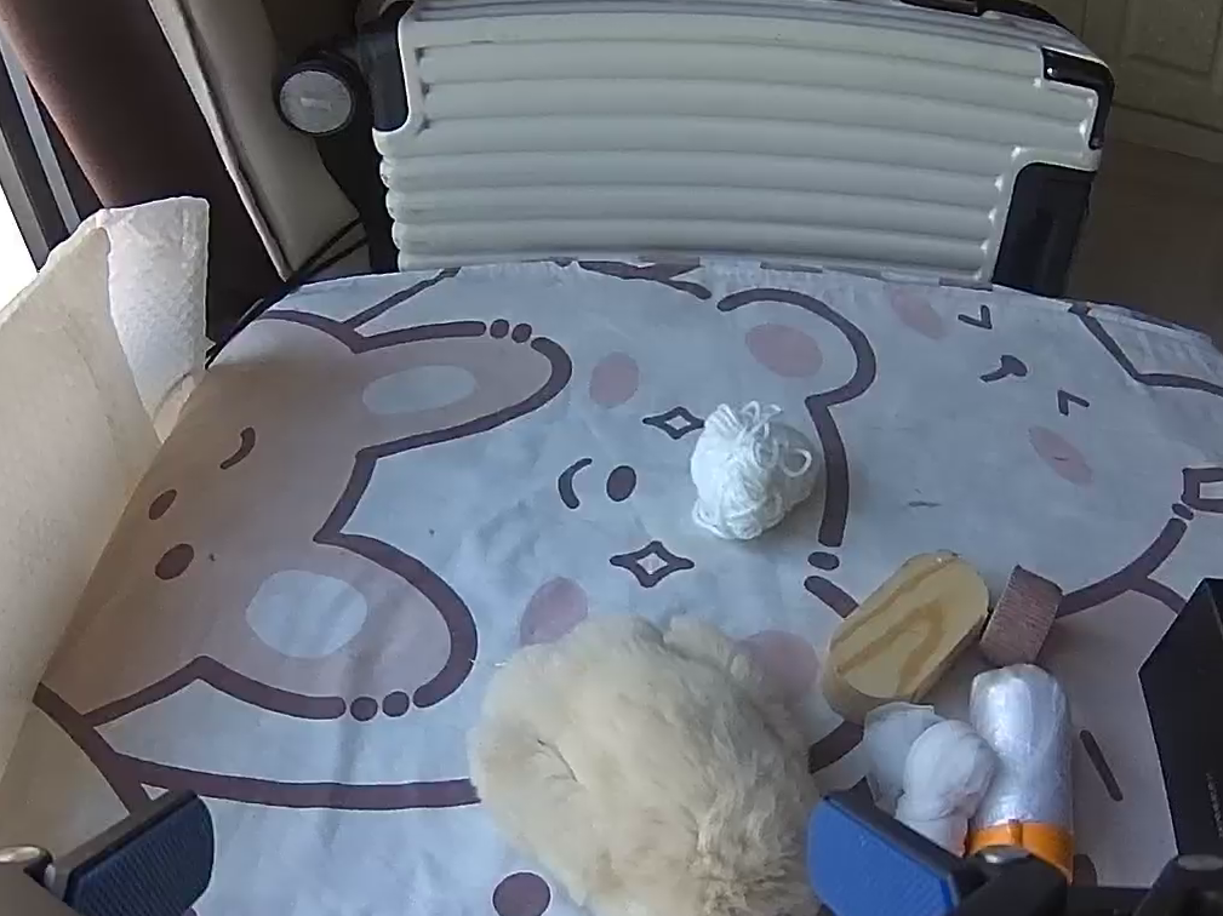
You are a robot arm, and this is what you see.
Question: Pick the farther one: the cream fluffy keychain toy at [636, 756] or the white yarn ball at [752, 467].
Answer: The white yarn ball

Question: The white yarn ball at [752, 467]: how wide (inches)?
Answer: About 2.3 inches

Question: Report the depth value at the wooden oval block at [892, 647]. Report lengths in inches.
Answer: About 13.8 inches

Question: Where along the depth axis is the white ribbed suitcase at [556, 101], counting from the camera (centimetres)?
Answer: About 49.4 centimetres

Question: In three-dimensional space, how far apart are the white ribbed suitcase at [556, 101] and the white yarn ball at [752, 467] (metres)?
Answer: About 0.273 metres

